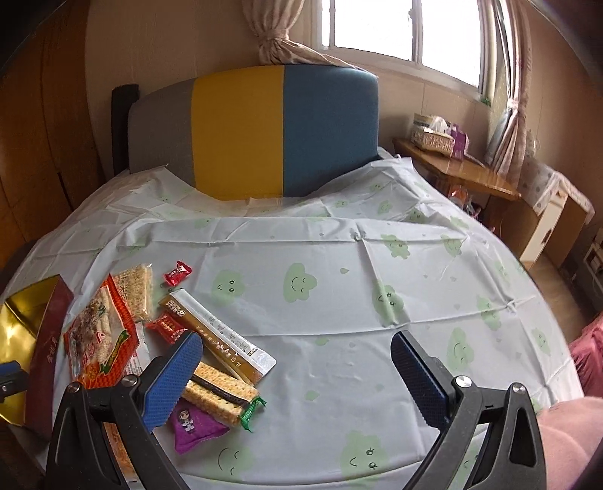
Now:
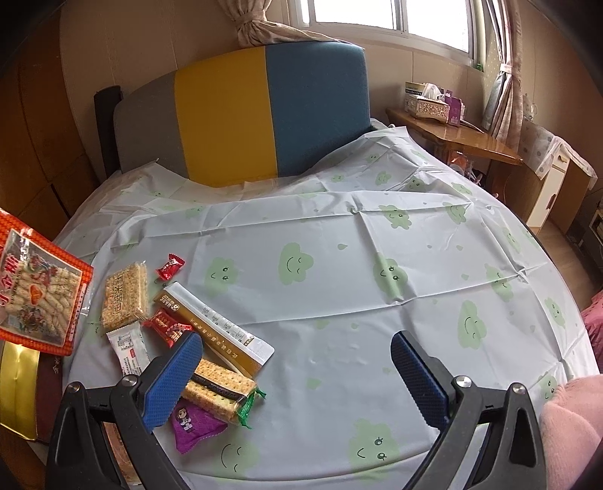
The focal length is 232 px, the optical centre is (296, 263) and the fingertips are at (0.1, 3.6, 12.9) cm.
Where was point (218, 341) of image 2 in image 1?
[223, 349]
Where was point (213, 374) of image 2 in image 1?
[217, 380]
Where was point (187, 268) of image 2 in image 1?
[194, 276]
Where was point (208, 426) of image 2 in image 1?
[209, 428]
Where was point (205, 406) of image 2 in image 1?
[207, 409]
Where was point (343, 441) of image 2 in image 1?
[337, 450]
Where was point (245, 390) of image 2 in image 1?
[249, 397]
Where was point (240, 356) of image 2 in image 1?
[243, 365]
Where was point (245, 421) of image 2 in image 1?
[247, 425]
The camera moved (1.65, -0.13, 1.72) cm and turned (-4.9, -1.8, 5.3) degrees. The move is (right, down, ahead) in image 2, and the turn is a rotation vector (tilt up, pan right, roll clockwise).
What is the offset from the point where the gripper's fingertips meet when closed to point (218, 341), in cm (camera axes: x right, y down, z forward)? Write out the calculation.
Match in image 1: (223, 349)
Lens distortion: small
With the camera's turn undone = (223, 349) rotated by (4.9, 1.8, -5.3) degrees = (240, 332)
Shift in x = 240 − 218 = 22 px
Pixels from centre = 240 − 296 = -56 px
Depth = (focal length × move right − pixels from centre × move ahead) / shift = (232 × 1.65 − (-56) × 1.72) / 22 = (382.8 − (-96.32)) / 22 = 479.12 / 22 = 21.8 cm
Right of the camera ≈ -7.9 cm
Down from the camera ≈ 8.0 cm
From the fingertips = (right, down, depth) − fingertips = (-7.9, 8.0, 21.8) − (0.1, 3.6, 12.9) = (-8.0, 4.4, 8.9) cm
Would the fingertips close on that exact spot? no
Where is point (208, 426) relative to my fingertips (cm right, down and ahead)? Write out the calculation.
Match in image 1: (209, 428)
Lens distortion: too large to triangulate
Depth by eye ≈ 14.5 cm
Right of the camera ≈ -7.2 cm
Down from the camera ≈ 13.3 cm
From the fingertips = (right, down, depth) − fingertips = (-7.2, 13.3, 14.5) − (0.1, 3.6, 12.9) = (-7.3, 9.7, 1.6) cm
Would the fingertips close on that exact spot? no
